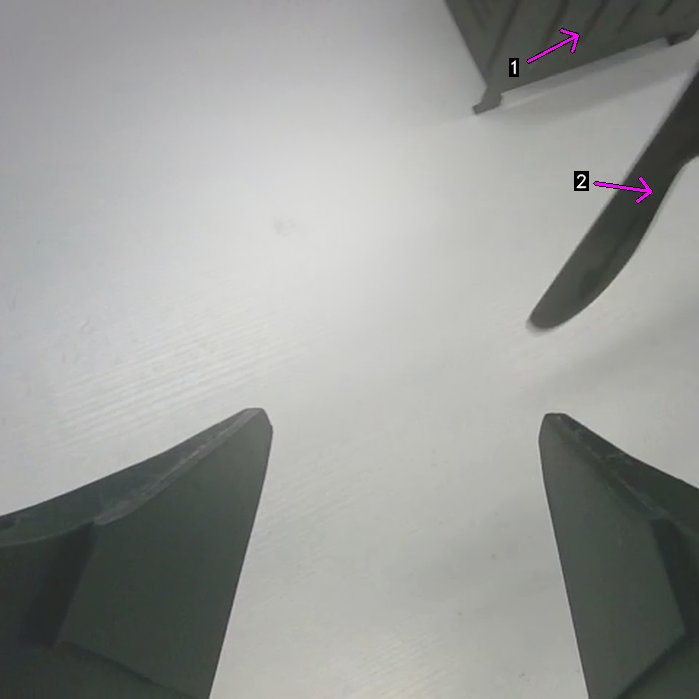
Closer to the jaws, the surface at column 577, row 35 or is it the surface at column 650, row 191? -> The surface at column 650, row 191.
